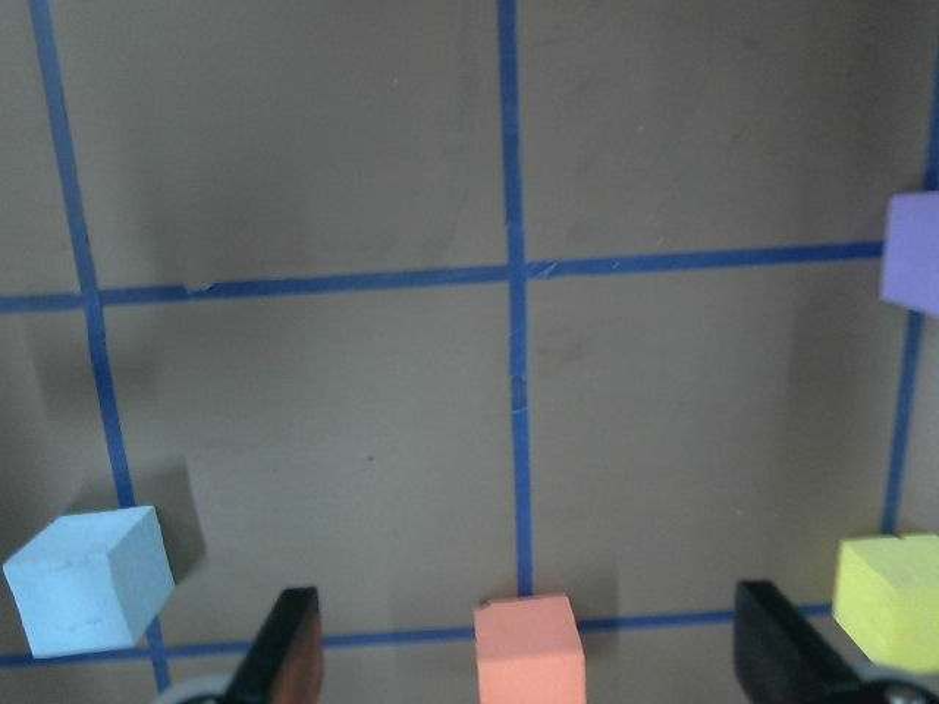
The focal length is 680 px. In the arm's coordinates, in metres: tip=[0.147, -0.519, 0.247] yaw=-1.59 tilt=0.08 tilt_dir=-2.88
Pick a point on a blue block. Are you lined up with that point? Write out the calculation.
Blue block: pixel (90, 580)
Where the gripper would land: (483, 371)
Offset right in the picture ≈ -0.215 m
Offset up in the picture ≈ -0.097 m
Picture right, in the arm's axes = (cos(yaw), sin(yaw)) = (cos(-1.59), sin(-1.59)) = (-0.019, -1.000)
Picture up, in the arm's axes = (-sin(yaw), cos(yaw)) = (1.000, -0.019)
Move = offset right × picture right + offset up × picture up = -0.215 × (-0.019, -1.000) + (-0.097) × (1.000, -0.019) = (-0.093, 0.217) m
Goal = tip + move = (0.147, -0.519) + (-0.093, 0.217) = (0.054, -0.302) m
Distance to move = √((-0.093)² + 0.217²) = 0.236 m
Lined up (within 0.02 m)? 0.236 ≥ 0.02, so no
